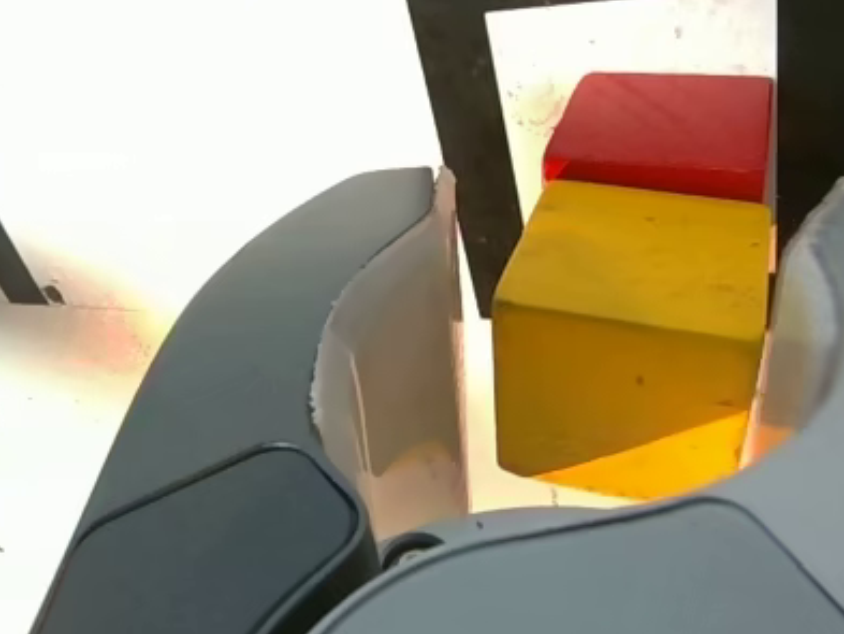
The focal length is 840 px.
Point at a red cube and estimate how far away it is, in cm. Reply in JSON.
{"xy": [658, 132], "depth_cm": 16.0}
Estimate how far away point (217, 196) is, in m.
0.248
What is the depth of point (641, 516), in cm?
6.2
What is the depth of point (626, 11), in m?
0.178
